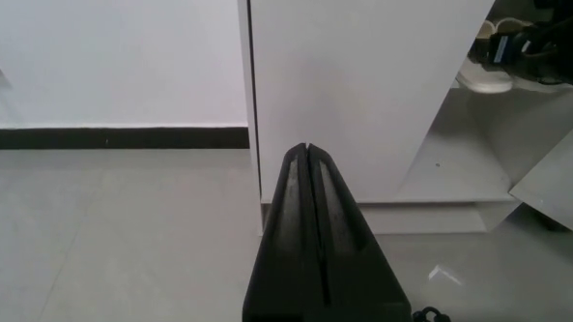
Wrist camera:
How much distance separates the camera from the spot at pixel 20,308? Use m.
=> The depth is 0.510 m.
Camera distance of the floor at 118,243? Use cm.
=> It's roughly 58.4 cm from the lens.
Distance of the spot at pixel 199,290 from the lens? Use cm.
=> The depth is 53.8 cm.
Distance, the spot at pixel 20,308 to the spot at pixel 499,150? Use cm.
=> Close to 86.8 cm.
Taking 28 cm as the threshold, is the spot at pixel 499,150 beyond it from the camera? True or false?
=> true
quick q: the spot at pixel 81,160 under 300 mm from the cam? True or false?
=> false
